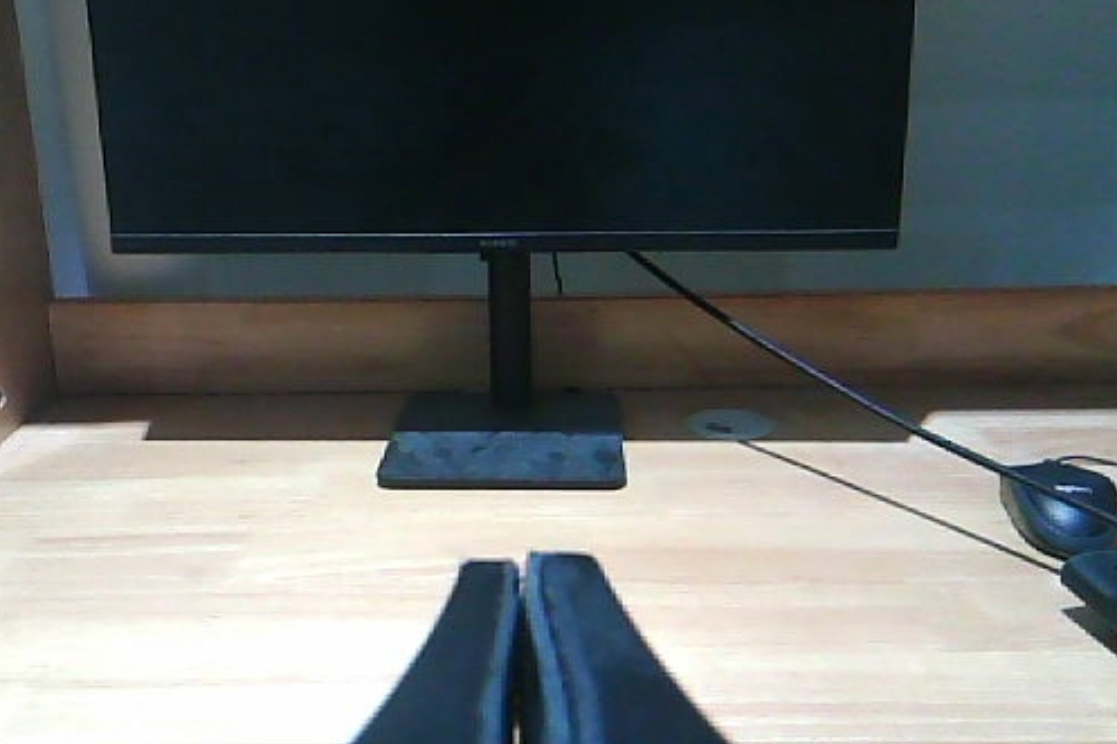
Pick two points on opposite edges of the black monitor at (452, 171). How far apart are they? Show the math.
Physical size ≈ 53.8 cm
Endpoints: (104, 171), (902, 171)
Size in pixels = 902 - 104 = 798 px
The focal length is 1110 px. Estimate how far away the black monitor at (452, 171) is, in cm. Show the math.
Depth = focal length * physical size / size in pixels = 1110 * 53.8 / 798 = 74.8 cm
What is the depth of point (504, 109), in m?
0.749
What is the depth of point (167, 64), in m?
0.731
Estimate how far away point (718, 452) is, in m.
0.836
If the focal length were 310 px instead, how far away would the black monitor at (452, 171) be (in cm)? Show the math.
Depth = focal length * physical size / size in pixels = 310 * 53.8 / 798 = 20.9 cm
